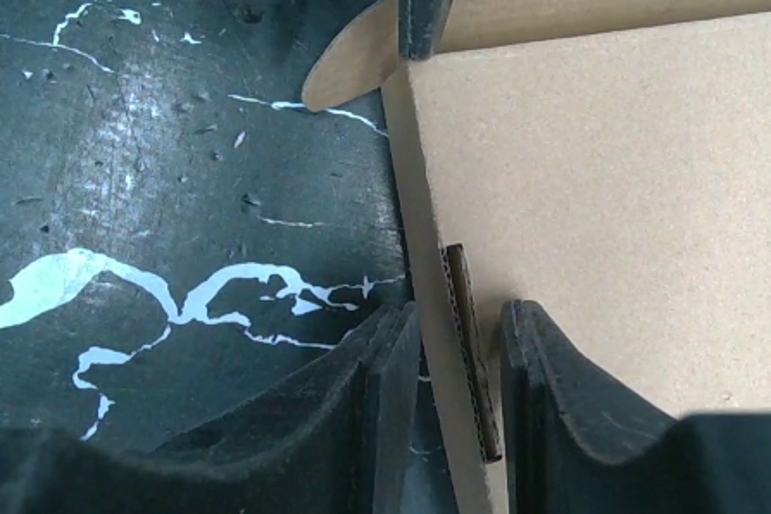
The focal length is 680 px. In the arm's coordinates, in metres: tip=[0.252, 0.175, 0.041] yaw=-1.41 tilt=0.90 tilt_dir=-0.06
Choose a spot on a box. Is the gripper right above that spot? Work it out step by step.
Box: pixel (754, 169)
Where the gripper would land: (452, 317)
Offset right in the picture ≈ 0.073 m
Offset up in the picture ≈ 0.034 m
Picture right, in the arm's axes = (cos(yaw), sin(yaw)) = (cos(-1.41), sin(-1.41)) = (0.160, -0.987)
Picture up, in the arm's axes = (-sin(yaw), cos(yaw)) = (0.987, 0.160)
Move = offset right × picture right + offset up × picture up = 0.073 × (0.160, -0.987) + 0.034 × (0.987, 0.160) = (0.045, -0.067) m
Goal = tip + move = (0.252, 0.175) + (0.045, -0.067) = (0.297, 0.108) m
Length of the move = √(0.045² + (-0.067)²) = 0.081 m
Lined up (within 0.02 m)? 0.081 ≥ 0.02, so no
